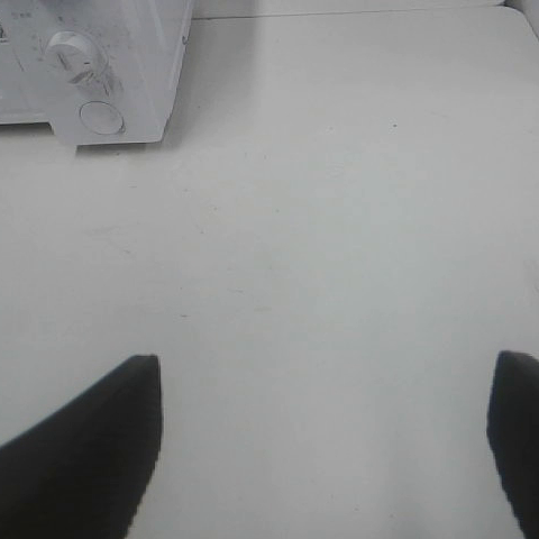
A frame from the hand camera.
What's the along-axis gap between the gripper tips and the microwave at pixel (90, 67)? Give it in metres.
0.36

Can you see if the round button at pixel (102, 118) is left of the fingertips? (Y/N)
Y

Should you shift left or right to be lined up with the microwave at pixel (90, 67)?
left

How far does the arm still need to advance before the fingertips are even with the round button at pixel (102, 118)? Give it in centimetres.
40

